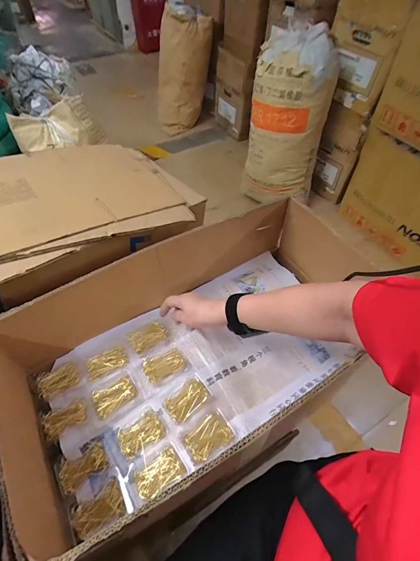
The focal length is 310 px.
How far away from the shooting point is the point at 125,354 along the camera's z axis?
58.5 centimetres

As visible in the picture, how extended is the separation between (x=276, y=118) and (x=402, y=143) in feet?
1.733

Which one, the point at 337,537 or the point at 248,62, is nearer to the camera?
the point at 337,537

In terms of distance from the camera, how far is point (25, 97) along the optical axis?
1.295 meters

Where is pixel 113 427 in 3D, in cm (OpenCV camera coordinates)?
(-16.3, 24.8, 52.5)

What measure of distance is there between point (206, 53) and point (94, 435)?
236.9 centimetres

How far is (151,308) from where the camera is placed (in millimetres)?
680

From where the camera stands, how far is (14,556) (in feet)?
0.994

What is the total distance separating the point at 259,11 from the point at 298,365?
2061 millimetres

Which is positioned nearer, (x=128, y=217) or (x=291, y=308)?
(x=291, y=308)

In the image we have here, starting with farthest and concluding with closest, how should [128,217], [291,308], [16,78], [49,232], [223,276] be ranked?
[16,78] → [223,276] → [128,217] → [49,232] → [291,308]

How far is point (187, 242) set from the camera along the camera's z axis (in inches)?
23.11

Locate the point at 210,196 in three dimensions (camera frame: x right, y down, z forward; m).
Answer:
(0.006, -0.496, 1.829)

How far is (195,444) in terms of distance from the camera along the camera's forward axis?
1.580ft

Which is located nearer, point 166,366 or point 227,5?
point 166,366

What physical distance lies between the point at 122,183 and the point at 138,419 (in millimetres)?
491

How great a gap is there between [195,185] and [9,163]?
117.8 cm

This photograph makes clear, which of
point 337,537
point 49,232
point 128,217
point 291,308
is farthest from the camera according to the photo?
point 128,217

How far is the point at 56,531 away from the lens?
41.2 centimetres

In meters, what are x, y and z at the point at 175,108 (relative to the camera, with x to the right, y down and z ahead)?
(-0.262, -1.288, 2.337)

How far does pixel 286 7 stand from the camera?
1.540 metres

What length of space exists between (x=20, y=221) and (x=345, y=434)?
1119mm

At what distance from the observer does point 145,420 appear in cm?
51.2
